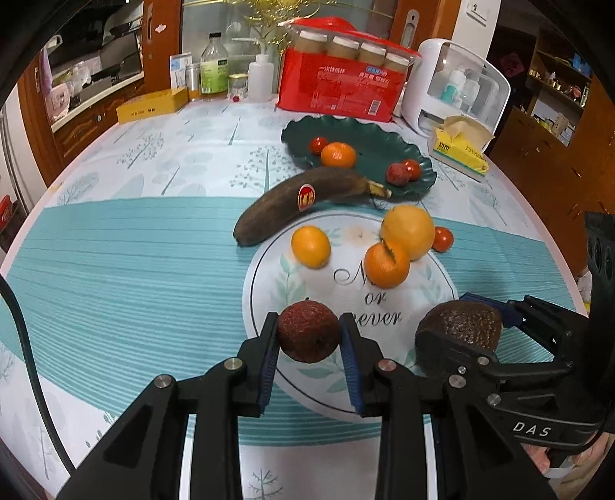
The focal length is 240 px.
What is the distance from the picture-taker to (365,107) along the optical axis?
1.477ft

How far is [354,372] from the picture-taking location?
0.080 metres

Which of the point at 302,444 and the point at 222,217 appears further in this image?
the point at 222,217

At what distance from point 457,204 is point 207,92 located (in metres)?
0.612

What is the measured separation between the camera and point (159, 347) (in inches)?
5.53

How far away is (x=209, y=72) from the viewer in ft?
1.327

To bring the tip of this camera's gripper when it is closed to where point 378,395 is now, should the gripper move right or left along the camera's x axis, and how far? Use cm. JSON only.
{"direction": "right", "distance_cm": 2.4}

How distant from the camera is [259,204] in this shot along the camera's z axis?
19.8cm

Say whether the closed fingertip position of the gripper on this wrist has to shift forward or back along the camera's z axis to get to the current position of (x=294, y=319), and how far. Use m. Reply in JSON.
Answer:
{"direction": "back", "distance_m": 0.028}

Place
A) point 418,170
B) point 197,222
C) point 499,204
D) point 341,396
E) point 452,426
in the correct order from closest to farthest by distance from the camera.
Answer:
point 452,426 < point 341,396 < point 197,222 < point 418,170 < point 499,204

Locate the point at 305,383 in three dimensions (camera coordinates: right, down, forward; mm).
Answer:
(0, 82, 144)

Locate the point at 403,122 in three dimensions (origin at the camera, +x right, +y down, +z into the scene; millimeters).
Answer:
(269, -384, 535)

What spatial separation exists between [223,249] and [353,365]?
158 mm

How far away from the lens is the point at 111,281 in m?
0.161

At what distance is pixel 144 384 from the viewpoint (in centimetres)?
12.1

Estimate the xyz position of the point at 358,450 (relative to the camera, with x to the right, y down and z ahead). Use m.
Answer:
(0.035, 0.126, 0.117)

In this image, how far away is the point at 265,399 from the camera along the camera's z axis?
0.071 m

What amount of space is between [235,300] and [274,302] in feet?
0.100

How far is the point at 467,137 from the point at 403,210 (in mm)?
377

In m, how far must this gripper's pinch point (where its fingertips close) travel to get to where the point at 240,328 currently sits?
0.058

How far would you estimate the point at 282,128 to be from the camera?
1.234 feet

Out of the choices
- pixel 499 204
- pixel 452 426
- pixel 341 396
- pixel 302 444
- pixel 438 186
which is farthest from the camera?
pixel 499 204

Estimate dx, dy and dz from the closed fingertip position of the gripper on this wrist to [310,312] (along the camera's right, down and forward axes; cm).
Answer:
(0.2, -1.1, -2.6)

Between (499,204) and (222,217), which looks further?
(499,204)

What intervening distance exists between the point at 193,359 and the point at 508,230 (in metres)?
0.489

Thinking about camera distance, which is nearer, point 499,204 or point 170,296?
point 170,296

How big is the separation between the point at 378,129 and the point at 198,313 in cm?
42.2
